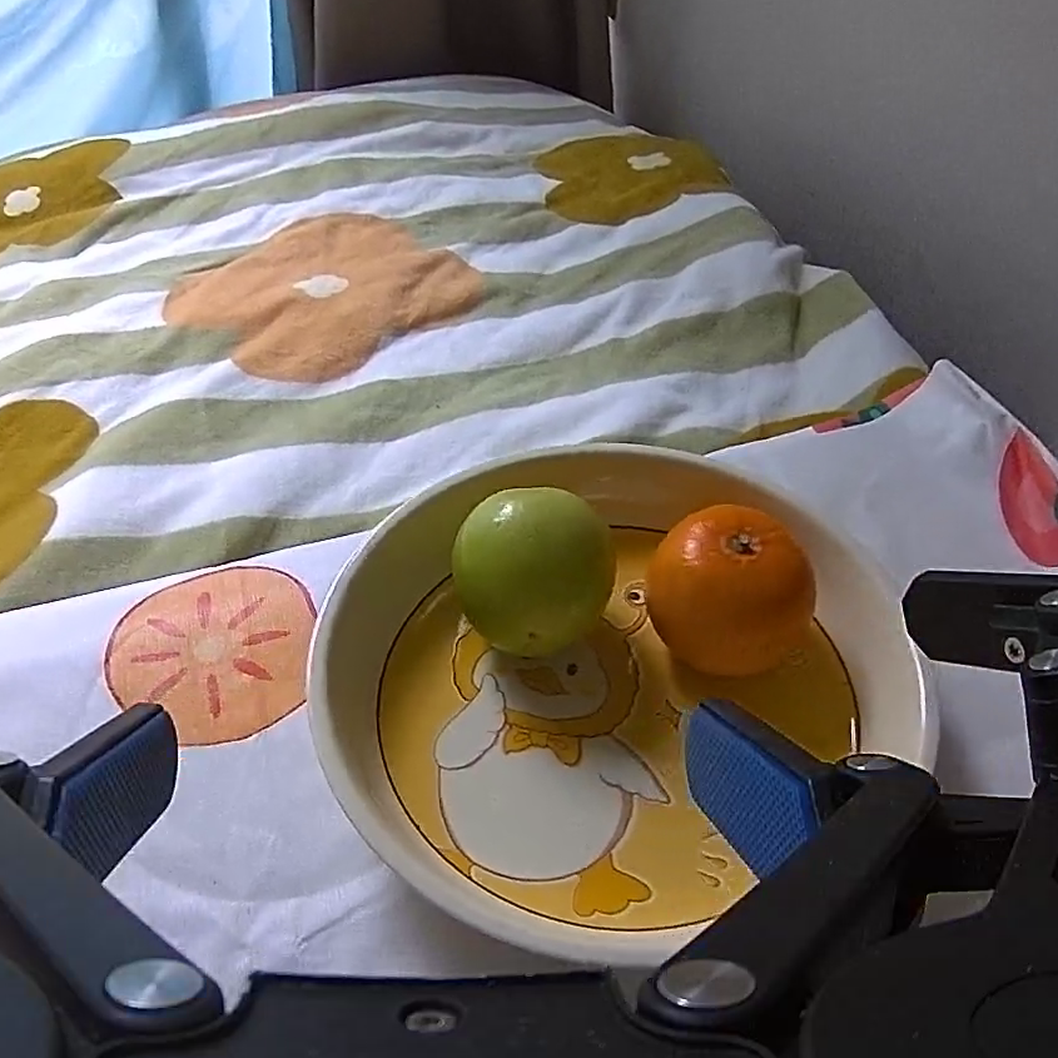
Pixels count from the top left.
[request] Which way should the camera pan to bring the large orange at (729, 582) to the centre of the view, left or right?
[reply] Right
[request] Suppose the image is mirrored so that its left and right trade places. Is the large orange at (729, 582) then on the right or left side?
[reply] Left
